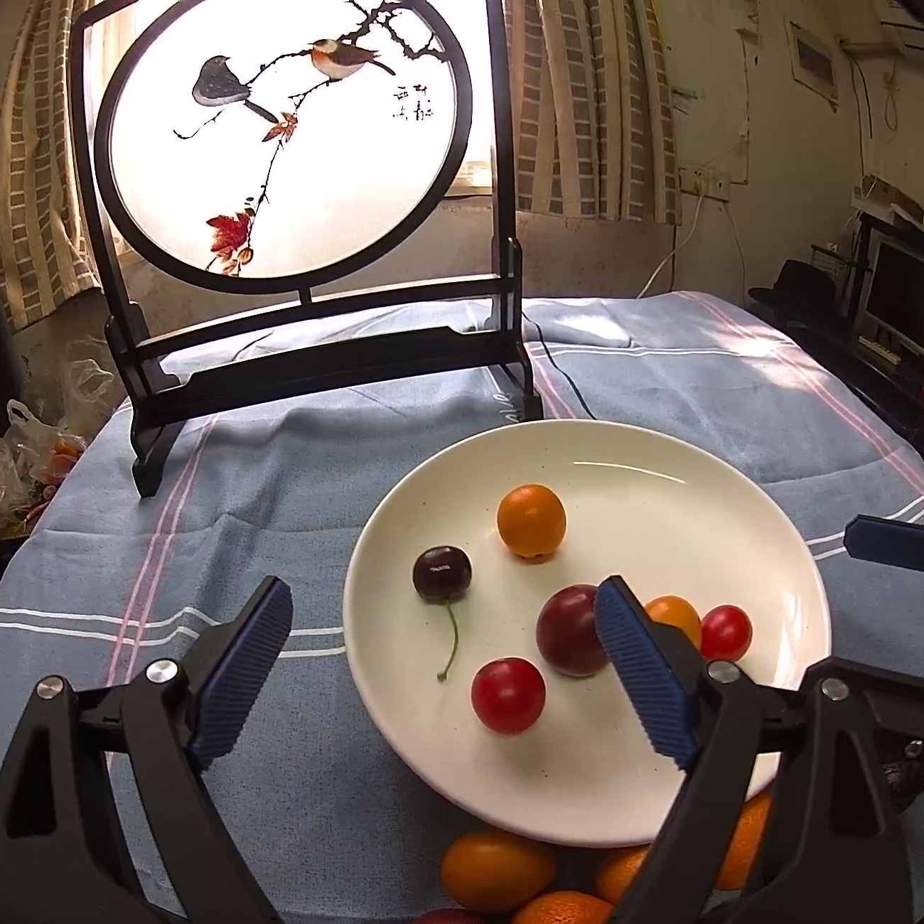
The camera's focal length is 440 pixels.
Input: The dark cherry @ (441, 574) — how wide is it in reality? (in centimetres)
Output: Around 3.0 cm
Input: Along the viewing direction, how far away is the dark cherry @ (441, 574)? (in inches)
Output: Around 8.3 in
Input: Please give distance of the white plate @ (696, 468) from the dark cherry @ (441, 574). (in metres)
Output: Around 0.185 m
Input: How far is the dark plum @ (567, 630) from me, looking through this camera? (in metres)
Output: Around 0.167 m
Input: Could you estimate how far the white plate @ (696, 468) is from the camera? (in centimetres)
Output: Around 25.7 cm
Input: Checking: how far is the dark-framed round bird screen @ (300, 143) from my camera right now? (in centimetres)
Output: Around 24.8 cm
